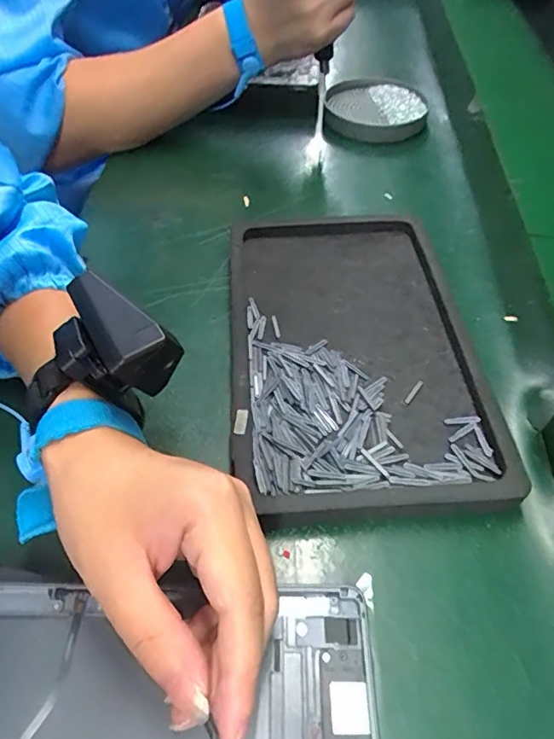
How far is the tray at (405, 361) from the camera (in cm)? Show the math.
Opposite edges: (379, 218), (379, 513)
True span ≈ 19.8 cm
Apparent span = 513 - 218 = 295 px
Focal length ≈ 500 px
Distance from the camera = focal length × true span / apparent span = 500 × 19.8 / 295 = 33.6 cm
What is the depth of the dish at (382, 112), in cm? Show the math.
Opposite edges: (324, 112), (428, 112)
True span ≈ 11.3 cm
Apparent span = 428 - 324 = 104 px
Distance from the camera = focal length × true span / apparent span = 500 × 11.3 / 104 = 54.3 cm
